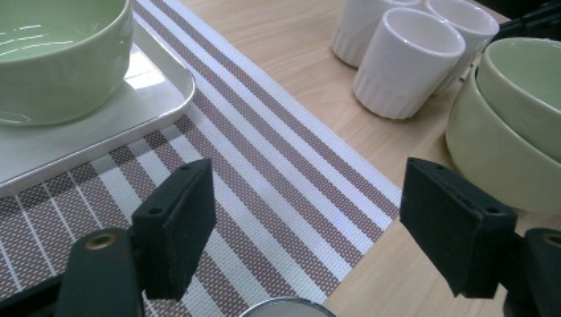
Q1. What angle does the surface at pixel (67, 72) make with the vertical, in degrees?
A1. 14

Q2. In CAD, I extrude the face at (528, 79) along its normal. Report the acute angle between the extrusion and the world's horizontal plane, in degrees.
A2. 30

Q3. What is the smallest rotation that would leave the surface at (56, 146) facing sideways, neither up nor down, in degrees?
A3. 88

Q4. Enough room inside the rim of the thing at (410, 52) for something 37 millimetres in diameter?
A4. yep

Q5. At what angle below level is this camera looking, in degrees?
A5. 52

